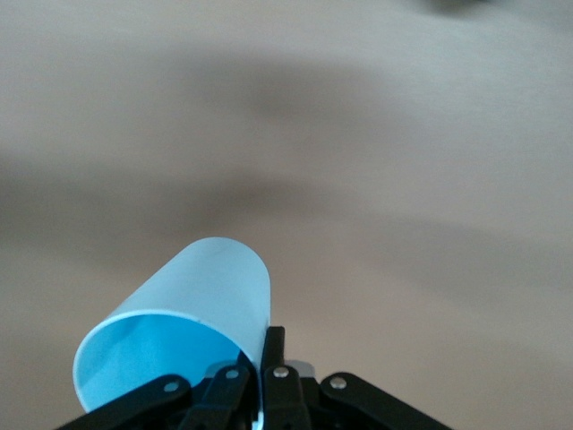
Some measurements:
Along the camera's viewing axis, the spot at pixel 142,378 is 169 mm out.
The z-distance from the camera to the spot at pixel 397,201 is 318 mm.
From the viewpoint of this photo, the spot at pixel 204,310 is 129 mm away.
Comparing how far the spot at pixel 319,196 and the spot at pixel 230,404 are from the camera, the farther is the spot at pixel 319,196.
